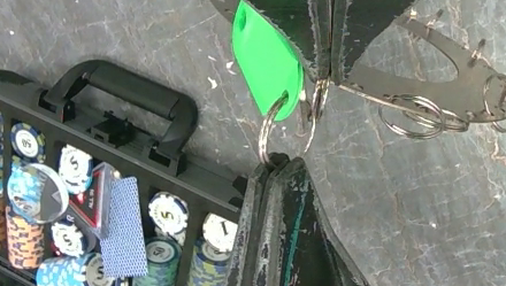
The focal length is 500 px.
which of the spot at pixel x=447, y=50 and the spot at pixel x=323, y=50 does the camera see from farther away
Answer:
spot at pixel x=447, y=50
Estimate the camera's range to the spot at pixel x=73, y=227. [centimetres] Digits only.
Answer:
50.1
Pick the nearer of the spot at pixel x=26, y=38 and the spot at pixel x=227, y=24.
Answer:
spot at pixel x=227, y=24
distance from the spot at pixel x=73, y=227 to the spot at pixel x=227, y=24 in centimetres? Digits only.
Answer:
24.4
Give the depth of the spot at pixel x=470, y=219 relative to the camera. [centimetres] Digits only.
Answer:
38.5
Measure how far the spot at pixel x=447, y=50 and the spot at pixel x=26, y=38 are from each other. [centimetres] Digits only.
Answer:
41.1
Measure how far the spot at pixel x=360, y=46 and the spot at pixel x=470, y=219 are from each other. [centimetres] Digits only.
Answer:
32.6
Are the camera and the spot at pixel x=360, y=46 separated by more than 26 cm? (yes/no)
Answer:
no
